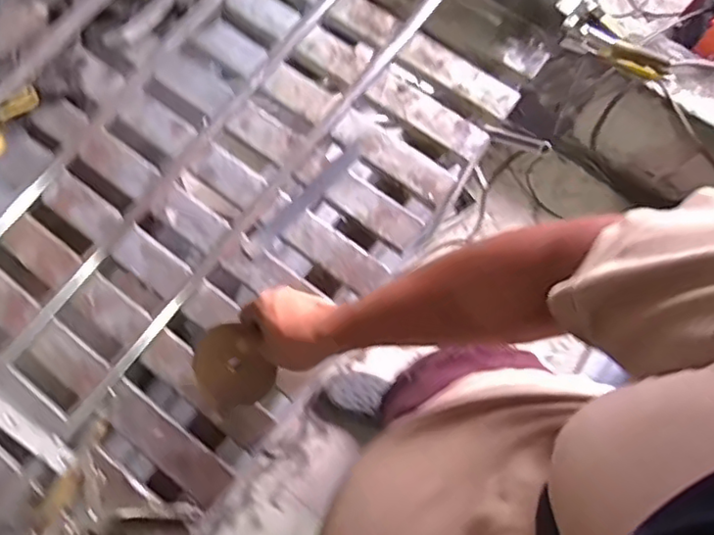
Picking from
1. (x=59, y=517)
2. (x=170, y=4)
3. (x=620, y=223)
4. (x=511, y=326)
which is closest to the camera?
(x=620, y=223)

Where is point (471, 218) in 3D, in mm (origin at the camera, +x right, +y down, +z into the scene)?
(304, -135, 1656)

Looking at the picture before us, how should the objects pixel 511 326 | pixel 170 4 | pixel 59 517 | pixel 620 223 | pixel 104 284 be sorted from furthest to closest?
1. pixel 170 4
2. pixel 104 284
3. pixel 59 517
4. pixel 511 326
5. pixel 620 223

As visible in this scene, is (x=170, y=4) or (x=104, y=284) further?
(x=170, y=4)

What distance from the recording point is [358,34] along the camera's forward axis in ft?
2.708

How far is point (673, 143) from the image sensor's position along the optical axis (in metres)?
1.406

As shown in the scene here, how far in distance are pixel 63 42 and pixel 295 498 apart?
1145mm

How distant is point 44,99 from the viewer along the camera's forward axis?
31.30 inches

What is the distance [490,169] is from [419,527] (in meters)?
1.438

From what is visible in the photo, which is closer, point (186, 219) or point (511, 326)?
point (511, 326)

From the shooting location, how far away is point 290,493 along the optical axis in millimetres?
1500

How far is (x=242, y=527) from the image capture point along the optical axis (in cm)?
147.6

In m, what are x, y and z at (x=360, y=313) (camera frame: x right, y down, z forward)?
(0.002, 0.040, 0.554)

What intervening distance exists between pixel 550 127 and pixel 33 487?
1476 mm

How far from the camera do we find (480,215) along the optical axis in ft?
5.448

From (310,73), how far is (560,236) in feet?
1.615

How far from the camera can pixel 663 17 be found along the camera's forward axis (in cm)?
149.7

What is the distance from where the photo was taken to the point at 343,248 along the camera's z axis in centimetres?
77.1

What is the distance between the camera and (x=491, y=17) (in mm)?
865

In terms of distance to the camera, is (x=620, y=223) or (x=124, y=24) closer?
(x=620, y=223)

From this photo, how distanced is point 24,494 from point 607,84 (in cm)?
136.7

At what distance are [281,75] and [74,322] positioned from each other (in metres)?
0.425

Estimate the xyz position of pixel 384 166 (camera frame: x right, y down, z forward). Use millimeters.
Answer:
(34, -135, 796)
